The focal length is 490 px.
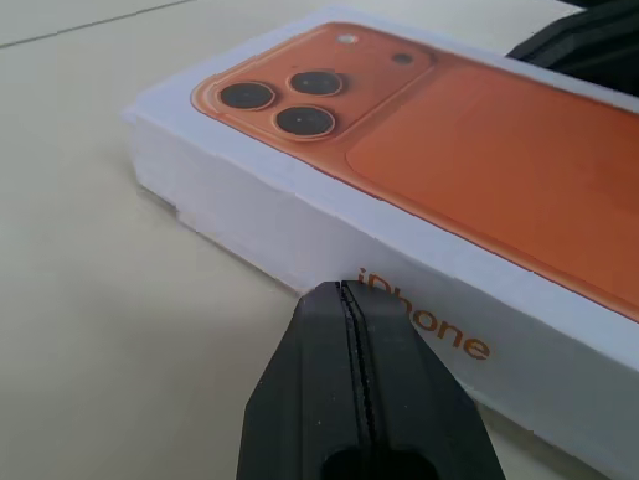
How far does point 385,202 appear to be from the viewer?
0.098 meters

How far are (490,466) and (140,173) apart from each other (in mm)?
111

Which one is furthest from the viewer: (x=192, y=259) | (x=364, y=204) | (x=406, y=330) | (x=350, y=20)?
(x=350, y=20)

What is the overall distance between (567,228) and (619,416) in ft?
0.116

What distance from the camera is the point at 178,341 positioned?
0.347 ft

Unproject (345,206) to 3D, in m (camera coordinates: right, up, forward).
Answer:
(0.005, 0.006, 0.097)

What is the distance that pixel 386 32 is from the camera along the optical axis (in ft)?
0.536

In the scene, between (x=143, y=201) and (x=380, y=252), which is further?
(x=143, y=201)

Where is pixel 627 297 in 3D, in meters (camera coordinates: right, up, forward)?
(0.053, -0.010, 0.087)

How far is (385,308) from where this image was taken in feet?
0.280

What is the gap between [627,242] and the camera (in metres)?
0.097

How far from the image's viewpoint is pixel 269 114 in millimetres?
120

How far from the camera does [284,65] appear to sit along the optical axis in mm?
141

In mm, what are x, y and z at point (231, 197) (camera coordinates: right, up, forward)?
(-20, 10, 112)

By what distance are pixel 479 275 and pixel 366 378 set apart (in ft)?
0.108

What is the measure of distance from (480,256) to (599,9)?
11.5 cm

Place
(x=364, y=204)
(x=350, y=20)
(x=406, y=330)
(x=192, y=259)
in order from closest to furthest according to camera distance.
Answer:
(x=406, y=330) → (x=364, y=204) → (x=192, y=259) → (x=350, y=20)

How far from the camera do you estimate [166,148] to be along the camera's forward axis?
11.6cm

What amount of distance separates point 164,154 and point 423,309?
0.235 feet

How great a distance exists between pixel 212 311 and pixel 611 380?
0.080 m

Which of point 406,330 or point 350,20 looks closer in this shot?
point 406,330

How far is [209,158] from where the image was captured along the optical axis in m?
0.108

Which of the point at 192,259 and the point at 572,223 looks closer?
the point at 572,223
